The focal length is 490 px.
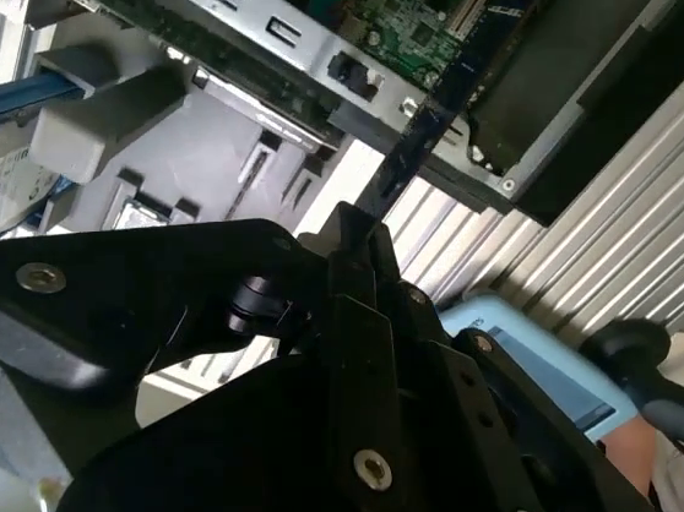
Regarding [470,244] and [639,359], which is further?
[639,359]

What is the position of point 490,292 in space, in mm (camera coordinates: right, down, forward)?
(124, 30, 403)

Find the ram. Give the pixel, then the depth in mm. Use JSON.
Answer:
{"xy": [421, 141], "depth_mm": 140}

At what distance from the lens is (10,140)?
0.852 feet

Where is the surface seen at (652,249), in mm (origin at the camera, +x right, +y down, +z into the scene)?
(258, -6, 400)

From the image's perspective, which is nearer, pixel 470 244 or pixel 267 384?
pixel 267 384

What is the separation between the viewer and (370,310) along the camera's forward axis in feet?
0.318

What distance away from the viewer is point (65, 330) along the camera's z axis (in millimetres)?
67

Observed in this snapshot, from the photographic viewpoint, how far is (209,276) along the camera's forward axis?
0.093m

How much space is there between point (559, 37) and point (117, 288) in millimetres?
282

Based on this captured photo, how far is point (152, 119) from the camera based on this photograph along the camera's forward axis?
27.9 centimetres

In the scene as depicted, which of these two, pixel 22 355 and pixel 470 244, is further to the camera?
pixel 470 244

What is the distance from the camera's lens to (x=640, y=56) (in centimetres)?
16.9

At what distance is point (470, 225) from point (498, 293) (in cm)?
7.0

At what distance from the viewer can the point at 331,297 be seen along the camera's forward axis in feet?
0.329

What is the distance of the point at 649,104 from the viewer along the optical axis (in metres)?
0.176

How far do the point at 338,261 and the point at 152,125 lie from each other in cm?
21.6

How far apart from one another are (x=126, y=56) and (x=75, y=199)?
0.119 metres
